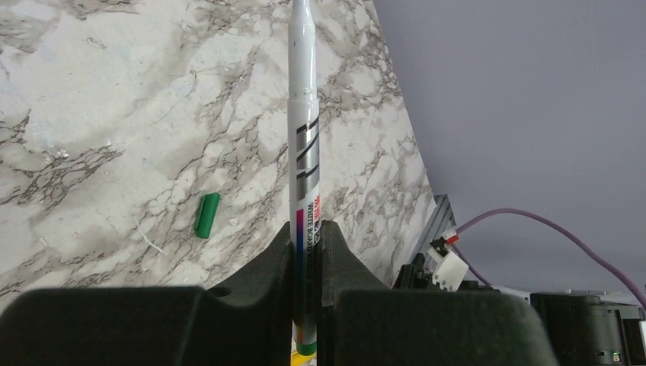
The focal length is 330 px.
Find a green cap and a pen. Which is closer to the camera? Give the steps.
Green cap: pixel (209, 202), depth ≈ 29.8 cm
Pen: pixel (302, 102), depth ≈ 9.8 cm
Compare the depths: 9.8 < 29.8
Answer: pen
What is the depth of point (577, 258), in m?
0.717
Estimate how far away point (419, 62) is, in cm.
67.5
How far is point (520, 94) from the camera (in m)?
0.615
